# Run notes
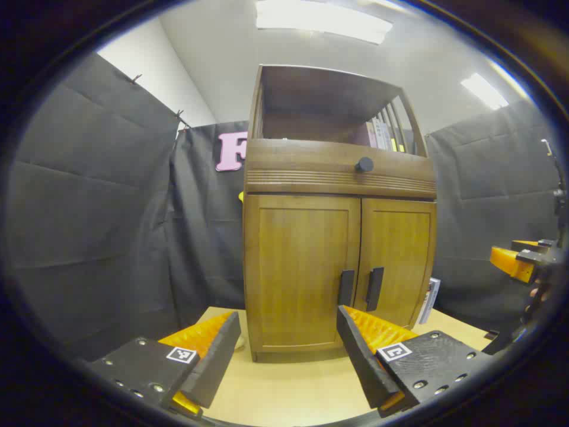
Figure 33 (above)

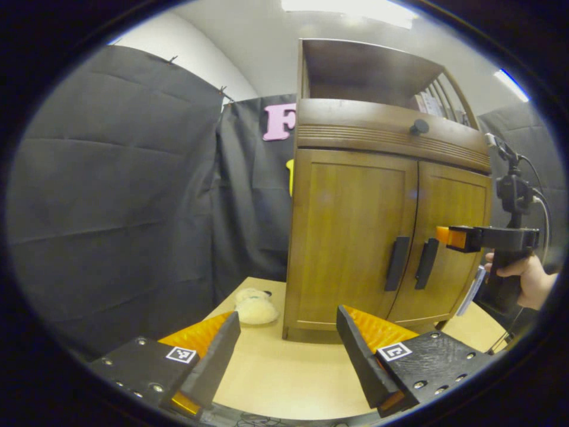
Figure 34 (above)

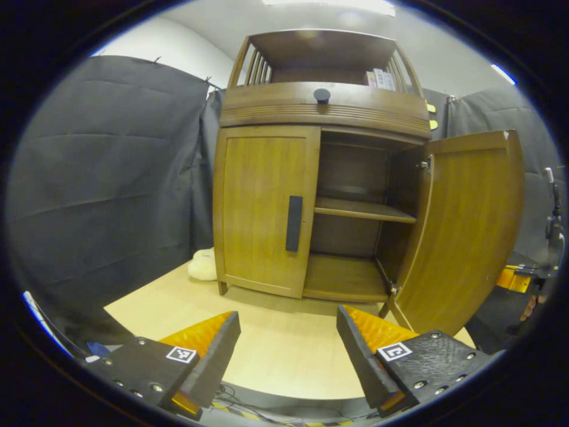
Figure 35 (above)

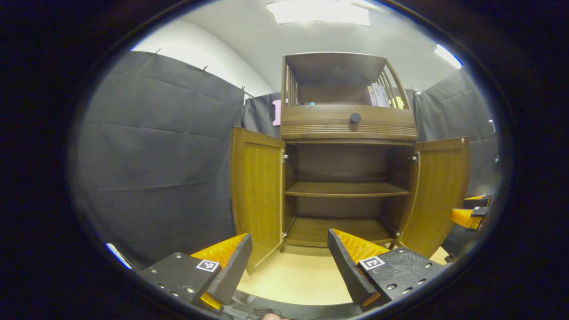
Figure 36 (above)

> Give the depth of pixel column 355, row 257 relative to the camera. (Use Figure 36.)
around 0.069 m
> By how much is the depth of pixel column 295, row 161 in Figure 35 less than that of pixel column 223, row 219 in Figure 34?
0.704 m
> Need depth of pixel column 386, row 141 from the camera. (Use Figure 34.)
around 0.319 m
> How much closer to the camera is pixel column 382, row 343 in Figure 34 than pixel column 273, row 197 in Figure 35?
0.418 m
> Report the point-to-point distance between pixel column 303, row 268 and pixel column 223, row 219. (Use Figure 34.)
around 0.887 m
